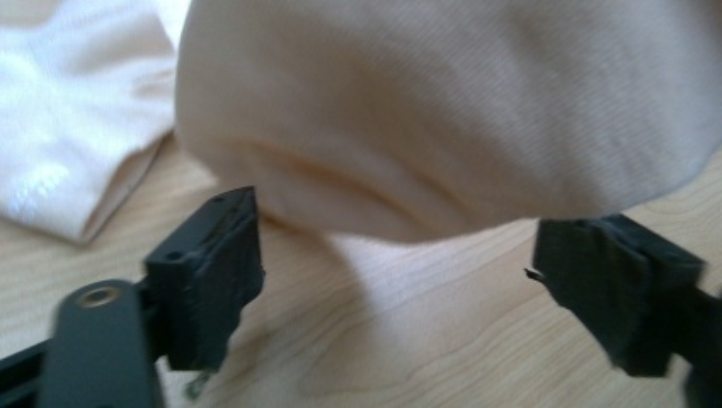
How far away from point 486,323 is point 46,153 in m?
0.159

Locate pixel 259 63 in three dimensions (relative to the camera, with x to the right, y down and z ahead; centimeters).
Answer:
(-2.1, -2.9, 7.5)

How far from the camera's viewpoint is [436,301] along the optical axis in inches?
5.37

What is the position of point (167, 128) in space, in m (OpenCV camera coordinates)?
(-0.072, -0.028, 0.138)

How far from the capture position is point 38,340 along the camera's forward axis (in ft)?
0.331

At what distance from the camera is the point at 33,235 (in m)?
0.116

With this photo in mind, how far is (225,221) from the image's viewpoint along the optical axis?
7.8 cm

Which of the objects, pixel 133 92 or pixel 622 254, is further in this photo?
pixel 133 92

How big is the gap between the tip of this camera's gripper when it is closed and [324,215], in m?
0.022

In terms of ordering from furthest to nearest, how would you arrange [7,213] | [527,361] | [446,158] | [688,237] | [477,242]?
[688,237], [477,242], [527,361], [7,213], [446,158]

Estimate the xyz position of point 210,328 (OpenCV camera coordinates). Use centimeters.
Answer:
(-2.8, 2.3, 6.9)

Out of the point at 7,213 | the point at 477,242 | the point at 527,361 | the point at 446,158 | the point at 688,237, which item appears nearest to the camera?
the point at 446,158

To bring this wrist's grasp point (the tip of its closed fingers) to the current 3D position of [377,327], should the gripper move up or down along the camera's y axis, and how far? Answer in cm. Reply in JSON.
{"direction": "down", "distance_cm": 3.4}

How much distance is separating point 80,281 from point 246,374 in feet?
0.192

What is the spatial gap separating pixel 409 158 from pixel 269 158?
0.039 m

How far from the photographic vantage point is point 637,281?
0.068m

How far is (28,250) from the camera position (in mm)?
113

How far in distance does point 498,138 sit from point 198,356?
0.065 metres

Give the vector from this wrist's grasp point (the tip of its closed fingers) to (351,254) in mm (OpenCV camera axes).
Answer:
(-13, 11, 26)

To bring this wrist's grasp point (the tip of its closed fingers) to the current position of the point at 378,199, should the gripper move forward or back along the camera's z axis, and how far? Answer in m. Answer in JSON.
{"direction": "back", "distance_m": 0.026}

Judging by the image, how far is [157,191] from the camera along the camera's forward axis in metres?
0.136

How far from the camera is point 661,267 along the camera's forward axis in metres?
0.065

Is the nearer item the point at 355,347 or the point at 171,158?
the point at 355,347

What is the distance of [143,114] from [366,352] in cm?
11.7

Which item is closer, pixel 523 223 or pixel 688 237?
pixel 523 223

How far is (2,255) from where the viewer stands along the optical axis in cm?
11.1

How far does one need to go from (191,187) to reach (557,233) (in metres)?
0.124
